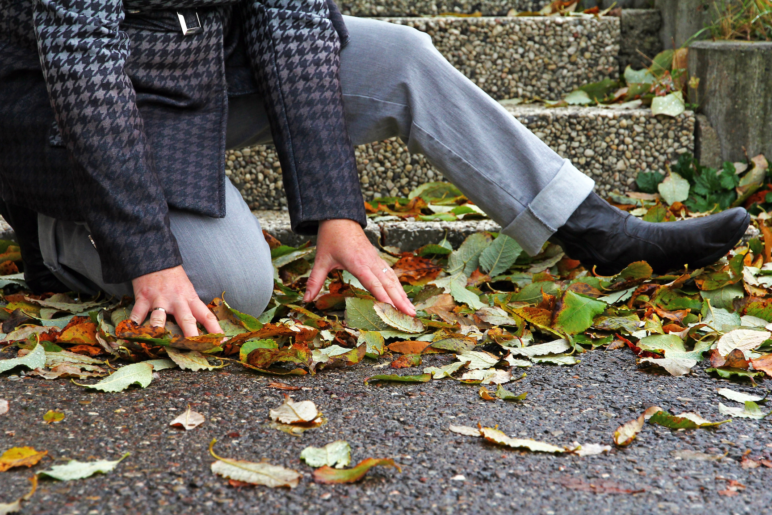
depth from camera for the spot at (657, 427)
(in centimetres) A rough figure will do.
104 centimetres
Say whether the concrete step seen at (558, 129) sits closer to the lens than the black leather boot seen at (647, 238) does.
No
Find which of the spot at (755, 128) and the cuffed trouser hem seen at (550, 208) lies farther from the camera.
The spot at (755, 128)
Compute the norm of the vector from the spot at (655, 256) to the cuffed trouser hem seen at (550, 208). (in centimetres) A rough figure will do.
17 centimetres
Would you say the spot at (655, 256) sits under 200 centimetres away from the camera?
Yes
